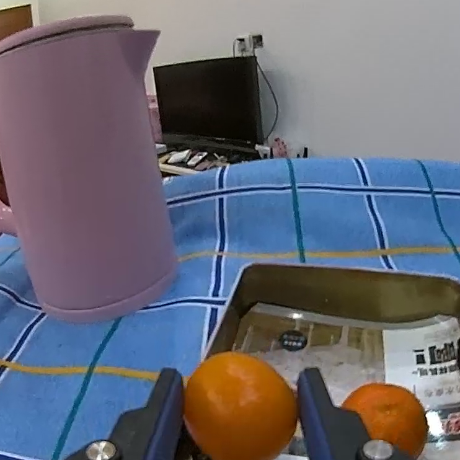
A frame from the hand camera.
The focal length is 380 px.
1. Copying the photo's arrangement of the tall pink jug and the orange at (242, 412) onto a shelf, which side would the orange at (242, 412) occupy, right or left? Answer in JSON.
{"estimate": "right"}
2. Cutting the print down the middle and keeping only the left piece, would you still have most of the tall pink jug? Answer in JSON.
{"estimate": "yes"}
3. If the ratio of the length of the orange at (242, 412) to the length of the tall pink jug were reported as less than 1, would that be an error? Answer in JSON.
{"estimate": "no"}
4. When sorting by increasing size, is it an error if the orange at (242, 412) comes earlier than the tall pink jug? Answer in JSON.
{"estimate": "no"}
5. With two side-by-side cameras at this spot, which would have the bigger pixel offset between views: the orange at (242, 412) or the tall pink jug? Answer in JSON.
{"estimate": "the orange"}
